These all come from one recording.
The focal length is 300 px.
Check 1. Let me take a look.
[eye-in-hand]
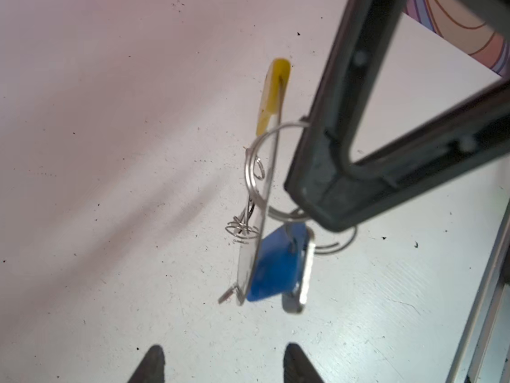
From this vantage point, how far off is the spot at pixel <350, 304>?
12.7 inches

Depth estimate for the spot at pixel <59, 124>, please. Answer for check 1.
12.9 inches

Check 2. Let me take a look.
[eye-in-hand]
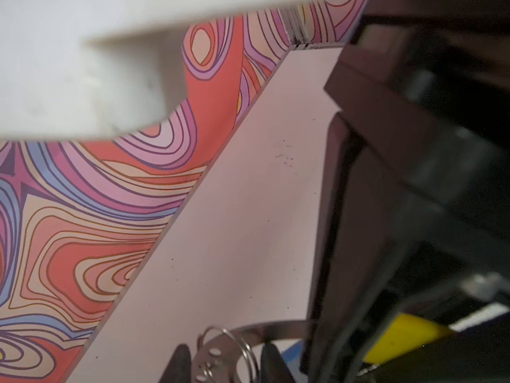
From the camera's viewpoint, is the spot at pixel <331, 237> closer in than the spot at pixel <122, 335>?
yes

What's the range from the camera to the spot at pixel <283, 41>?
33.2 inches

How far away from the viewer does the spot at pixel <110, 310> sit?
24.5 inches

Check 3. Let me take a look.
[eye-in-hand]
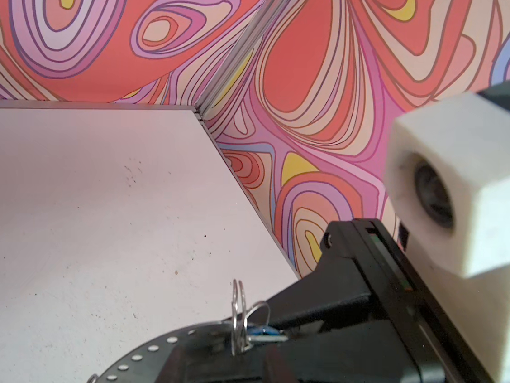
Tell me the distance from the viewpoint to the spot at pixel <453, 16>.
23.5 inches

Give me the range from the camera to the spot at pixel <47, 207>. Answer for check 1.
11.3 inches

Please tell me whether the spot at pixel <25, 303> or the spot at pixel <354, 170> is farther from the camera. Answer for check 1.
the spot at pixel <25, 303>

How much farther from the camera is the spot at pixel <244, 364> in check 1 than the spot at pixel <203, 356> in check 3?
6.3 inches

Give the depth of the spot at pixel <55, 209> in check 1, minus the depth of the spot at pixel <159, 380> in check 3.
8.4 inches

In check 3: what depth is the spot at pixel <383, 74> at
26.6 inches

